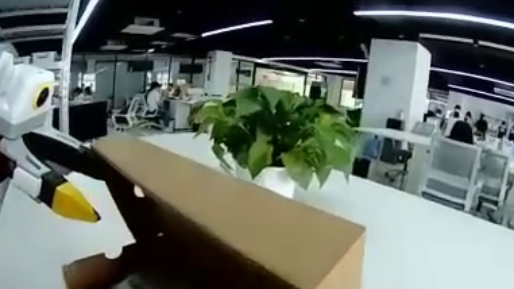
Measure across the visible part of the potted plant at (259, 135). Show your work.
Physical span ≈ 36.3 cm
Endpoints: (195, 118), (351, 161)
Span in pixels = √((351 - 195)² + (161 - 118)²) = 162 px
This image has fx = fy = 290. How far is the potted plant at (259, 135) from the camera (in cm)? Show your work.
Distance from the camera = focal length × physical span / span in pixels = 290 × 36.3 / 162 = 65.0 cm
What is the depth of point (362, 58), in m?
5.537
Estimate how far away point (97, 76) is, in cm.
508.7
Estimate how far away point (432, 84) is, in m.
5.868
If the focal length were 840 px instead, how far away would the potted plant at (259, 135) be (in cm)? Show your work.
Distance from the camera = focal length × physical span / span in pixels = 840 × 36.3 / 162 = 188.2 cm
